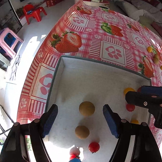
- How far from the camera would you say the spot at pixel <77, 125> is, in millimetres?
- 125 millimetres
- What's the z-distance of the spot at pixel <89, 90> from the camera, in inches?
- 5.7 inches
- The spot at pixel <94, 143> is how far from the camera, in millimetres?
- 104 millimetres
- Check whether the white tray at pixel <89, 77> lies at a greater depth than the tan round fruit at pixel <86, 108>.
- yep
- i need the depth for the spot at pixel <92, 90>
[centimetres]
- 14.6 centimetres
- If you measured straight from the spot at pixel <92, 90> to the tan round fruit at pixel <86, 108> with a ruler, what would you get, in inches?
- 1.6 inches
